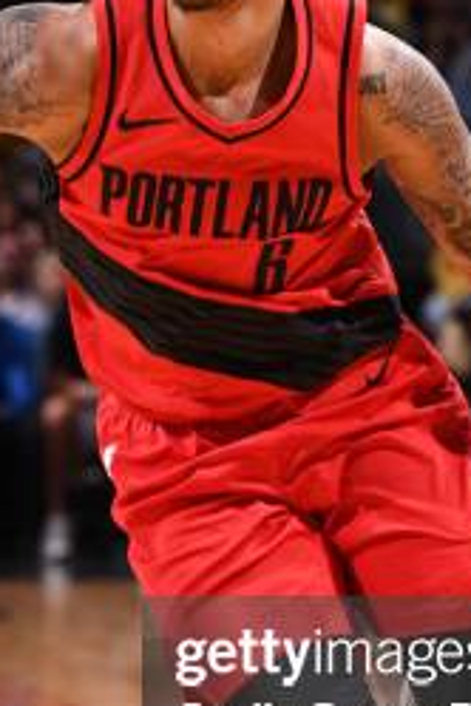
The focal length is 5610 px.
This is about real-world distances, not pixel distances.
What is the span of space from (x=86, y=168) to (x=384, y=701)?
3.06 ft

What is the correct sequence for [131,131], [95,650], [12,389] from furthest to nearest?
[12,389] → [95,650] → [131,131]

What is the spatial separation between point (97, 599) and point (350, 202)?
13.8 meters

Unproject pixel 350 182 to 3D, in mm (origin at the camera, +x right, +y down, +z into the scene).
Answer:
(174, -257, 8477)

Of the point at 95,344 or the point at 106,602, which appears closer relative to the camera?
the point at 95,344

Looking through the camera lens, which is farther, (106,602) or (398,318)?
(106,602)

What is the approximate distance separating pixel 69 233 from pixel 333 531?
62cm

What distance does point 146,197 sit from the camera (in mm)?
8354

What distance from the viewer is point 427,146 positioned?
8.51 m

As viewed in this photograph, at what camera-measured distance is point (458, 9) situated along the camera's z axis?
2955cm

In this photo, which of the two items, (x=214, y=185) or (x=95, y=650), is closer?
(x=214, y=185)

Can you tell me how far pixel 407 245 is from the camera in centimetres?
2795

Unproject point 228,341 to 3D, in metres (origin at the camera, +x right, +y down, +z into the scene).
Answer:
(-0.01, -0.02, 8.47)

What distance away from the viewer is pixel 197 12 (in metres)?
8.34

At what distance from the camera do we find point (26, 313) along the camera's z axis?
25.7 m

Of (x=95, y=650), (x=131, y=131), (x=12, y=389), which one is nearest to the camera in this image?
(x=131, y=131)

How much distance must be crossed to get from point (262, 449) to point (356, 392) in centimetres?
22

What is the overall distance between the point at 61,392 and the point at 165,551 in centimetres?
1627

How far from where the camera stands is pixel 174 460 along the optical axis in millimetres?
8484

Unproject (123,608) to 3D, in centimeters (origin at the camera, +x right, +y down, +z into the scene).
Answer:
(-44, 99, 2178)

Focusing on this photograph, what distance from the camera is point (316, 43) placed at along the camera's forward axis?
8.46 m

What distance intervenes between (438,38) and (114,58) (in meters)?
20.3

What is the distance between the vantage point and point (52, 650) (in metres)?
19.2
